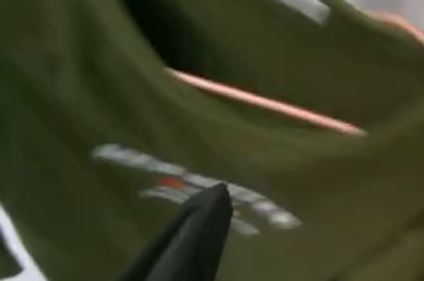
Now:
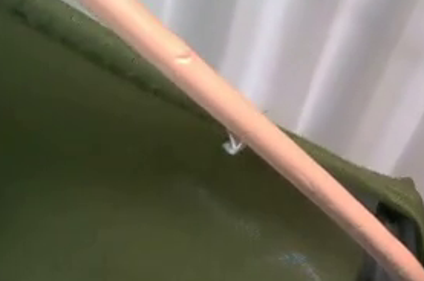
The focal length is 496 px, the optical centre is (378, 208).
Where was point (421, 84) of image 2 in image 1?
out of view
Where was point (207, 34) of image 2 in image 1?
out of view
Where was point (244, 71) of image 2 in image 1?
out of view
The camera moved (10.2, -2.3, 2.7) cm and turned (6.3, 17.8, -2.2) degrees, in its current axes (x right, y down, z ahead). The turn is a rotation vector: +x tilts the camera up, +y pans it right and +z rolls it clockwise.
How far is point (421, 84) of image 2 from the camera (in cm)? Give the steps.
Match in image 1: out of view, so can't triangulate
Depth ≈ 102.8 cm
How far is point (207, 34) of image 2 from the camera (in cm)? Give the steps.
Match in image 1: out of view, so can't triangulate
Depth ≈ 118.0 cm
